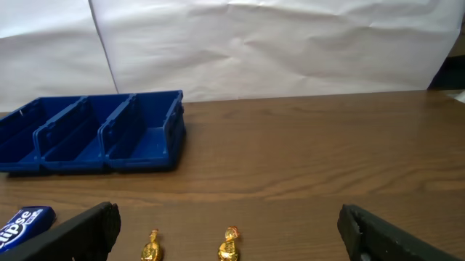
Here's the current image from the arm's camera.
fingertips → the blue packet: 308 mm
